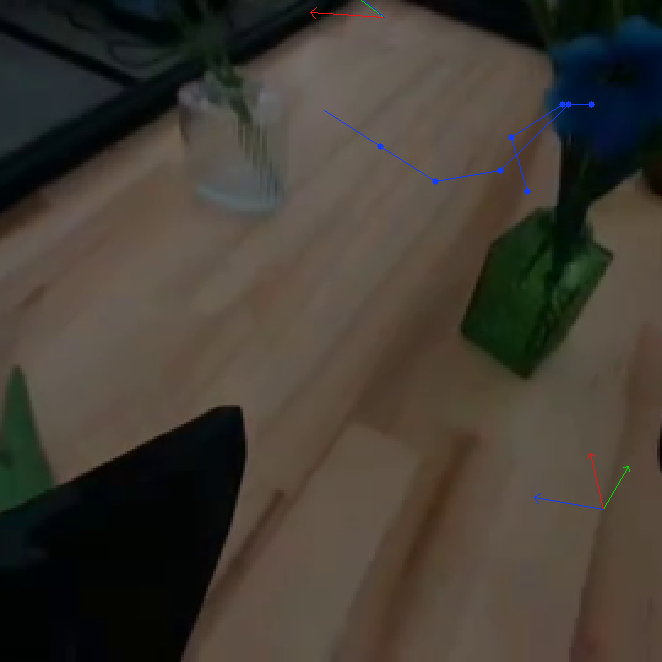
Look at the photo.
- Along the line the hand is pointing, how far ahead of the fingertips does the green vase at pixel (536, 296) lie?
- 20.9 centimeters
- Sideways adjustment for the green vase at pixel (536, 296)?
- 5.8 centimeters to the right
